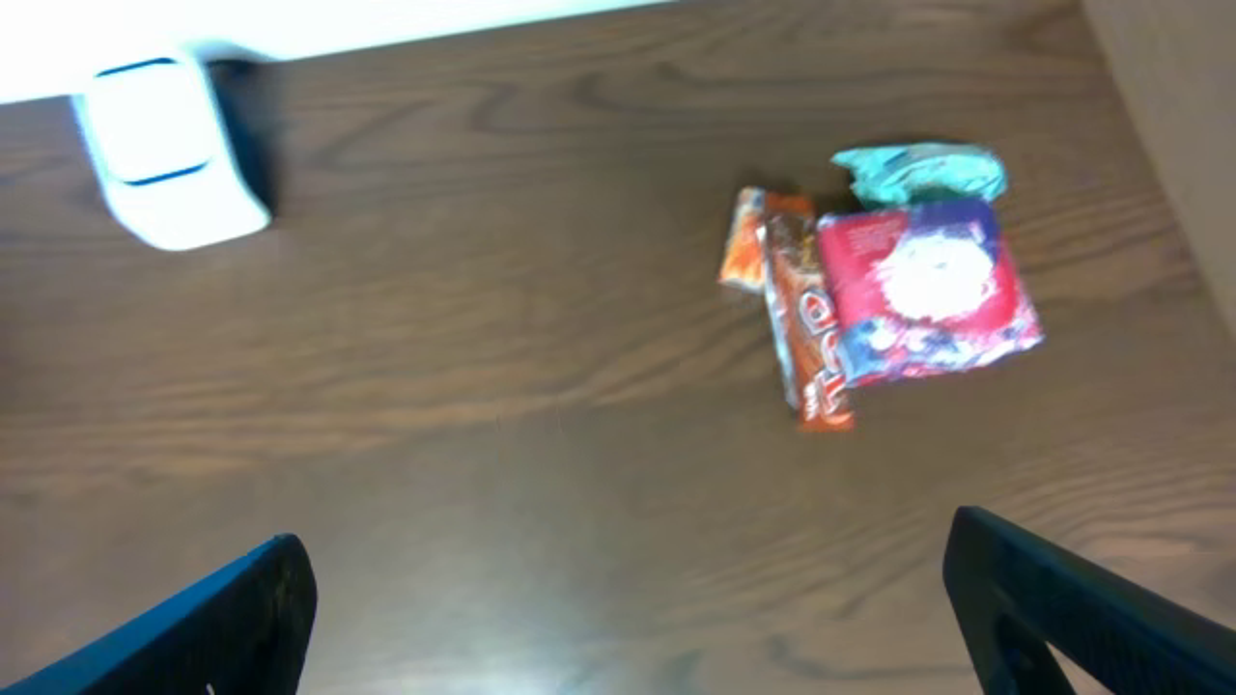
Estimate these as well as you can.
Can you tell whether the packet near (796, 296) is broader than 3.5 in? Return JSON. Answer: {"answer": false}
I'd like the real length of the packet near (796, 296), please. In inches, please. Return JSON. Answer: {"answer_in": 7}
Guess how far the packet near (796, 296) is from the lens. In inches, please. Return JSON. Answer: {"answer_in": 18}
